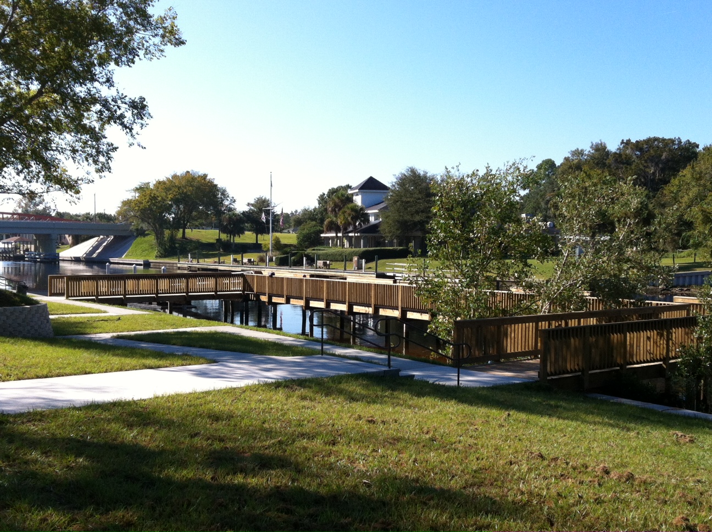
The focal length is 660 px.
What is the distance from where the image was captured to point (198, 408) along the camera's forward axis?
7598 millimetres

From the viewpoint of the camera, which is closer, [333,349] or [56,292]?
[333,349]

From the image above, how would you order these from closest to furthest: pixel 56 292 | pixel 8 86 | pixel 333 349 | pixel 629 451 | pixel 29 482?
pixel 29 482 → pixel 629 451 → pixel 333 349 → pixel 8 86 → pixel 56 292

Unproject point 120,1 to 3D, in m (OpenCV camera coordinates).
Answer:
(-6.04, -6.77, 16.97)

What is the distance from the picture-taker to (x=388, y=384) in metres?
9.89

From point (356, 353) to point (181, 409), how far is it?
6636 millimetres

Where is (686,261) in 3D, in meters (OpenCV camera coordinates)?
(32.88, -0.46, 66.00)

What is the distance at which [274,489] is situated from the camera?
5125 mm

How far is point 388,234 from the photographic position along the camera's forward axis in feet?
250

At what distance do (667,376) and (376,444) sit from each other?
10085 mm

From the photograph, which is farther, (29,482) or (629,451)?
(629,451)

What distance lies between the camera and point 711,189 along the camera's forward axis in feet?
166

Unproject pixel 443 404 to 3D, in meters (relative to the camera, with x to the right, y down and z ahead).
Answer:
(1.15, 1.83, 8.73)

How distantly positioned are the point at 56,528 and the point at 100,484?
0.71 metres

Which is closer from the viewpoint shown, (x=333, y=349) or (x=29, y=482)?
(x=29, y=482)

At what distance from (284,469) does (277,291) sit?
2441 centimetres

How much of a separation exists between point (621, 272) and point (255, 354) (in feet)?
32.8

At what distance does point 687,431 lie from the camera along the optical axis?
8.84 m

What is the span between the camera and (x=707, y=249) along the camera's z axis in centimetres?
3234

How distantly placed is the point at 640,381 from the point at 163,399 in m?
9.50

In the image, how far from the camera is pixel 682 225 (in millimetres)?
54281

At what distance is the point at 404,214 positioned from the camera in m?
74.2

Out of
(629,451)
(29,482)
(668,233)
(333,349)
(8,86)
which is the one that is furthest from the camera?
(668,233)
